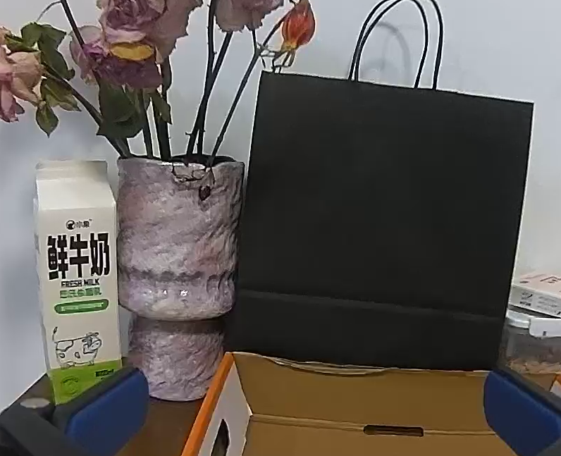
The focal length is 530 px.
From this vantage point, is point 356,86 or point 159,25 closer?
point 159,25

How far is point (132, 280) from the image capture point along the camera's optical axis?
47.5cm

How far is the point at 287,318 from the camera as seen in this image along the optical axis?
47.8 cm

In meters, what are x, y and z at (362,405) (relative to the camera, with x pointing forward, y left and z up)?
(0.470, -0.076, -0.166)

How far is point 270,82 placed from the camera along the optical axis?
45.8cm

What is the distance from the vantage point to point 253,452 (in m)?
0.43

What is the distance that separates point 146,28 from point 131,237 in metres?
0.20

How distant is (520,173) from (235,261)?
274mm

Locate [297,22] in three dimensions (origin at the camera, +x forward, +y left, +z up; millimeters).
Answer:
(336, -10, 138)

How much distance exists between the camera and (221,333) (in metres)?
0.51

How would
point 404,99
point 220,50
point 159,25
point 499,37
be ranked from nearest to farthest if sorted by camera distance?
point 159,25, point 220,50, point 404,99, point 499,37

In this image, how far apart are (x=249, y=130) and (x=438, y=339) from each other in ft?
0.97

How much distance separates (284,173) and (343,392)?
0.21 meters

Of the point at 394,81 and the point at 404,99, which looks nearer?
the point at 404,99

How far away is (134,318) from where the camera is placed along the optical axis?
516 millimetres

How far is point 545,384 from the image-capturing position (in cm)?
45.2

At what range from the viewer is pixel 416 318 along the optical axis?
46.4 centimetres
